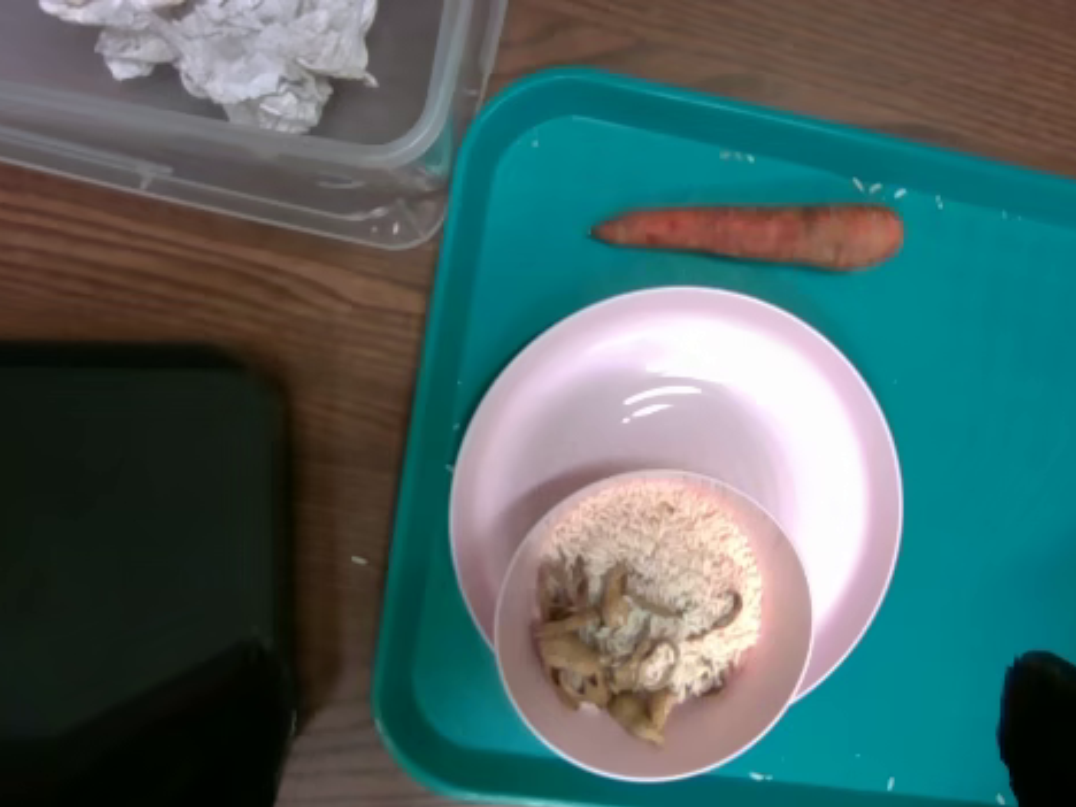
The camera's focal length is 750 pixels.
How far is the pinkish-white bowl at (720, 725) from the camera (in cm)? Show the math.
Actual span ~ 12.3 cm
Opposite edges: (541, 739), (767, 513)
Span in pixels = sqrt((767 - 541)**2 + (739 - 513)**2) = 320 px
Depth = focal length * actual span / span in pixels = 750 * 12.3 / 320 = 28.8 cm
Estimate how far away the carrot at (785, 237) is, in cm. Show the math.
Actual span ~ 12.3 cm
Opposite edges: (596, 237), (902, 237)
Span in pixels = 902 - 596 = 306 px
Depth = focal length * actual span / span in pixels = 750 * 12.3 / 306 = 30.1 cm
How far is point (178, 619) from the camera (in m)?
0.296
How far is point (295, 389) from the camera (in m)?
0.300
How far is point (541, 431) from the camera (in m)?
0.307
